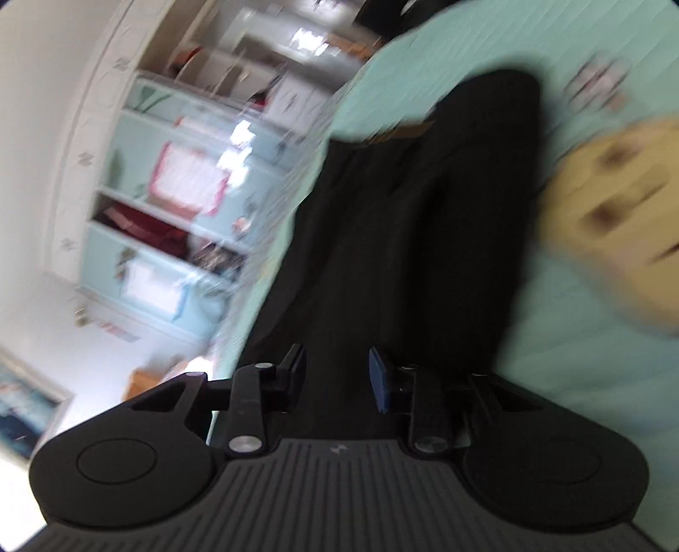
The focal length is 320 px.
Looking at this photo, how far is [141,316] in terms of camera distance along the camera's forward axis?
8.396 feet

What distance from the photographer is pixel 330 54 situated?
10.944 feet

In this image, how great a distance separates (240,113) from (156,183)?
33.78 inches

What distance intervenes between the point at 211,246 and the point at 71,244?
1.430m

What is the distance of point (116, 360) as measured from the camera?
2000 millimetres

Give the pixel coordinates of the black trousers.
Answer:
[403, 234]

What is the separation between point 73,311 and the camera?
6.732 ft

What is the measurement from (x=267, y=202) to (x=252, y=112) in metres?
0.718

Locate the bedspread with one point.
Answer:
(573, 361)

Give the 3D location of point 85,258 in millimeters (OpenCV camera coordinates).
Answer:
(-2355, -181, 2238)

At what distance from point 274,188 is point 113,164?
1405mm

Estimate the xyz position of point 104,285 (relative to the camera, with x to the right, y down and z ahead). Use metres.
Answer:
(-2.207, 0.071, 2.374)

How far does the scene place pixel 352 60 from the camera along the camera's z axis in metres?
3.419

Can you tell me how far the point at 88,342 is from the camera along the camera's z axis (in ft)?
6.347

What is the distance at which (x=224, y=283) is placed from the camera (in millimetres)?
2593

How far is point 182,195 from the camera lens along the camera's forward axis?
86.92 inches
